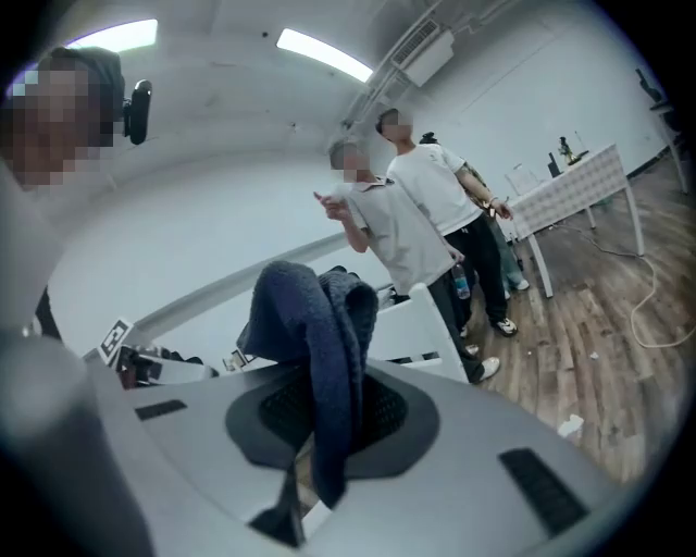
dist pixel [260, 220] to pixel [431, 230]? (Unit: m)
1.546
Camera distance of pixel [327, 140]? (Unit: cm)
228.1
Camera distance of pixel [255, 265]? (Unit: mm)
1394
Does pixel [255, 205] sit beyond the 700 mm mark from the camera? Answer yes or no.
yes
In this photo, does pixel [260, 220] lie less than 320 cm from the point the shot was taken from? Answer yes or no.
yes
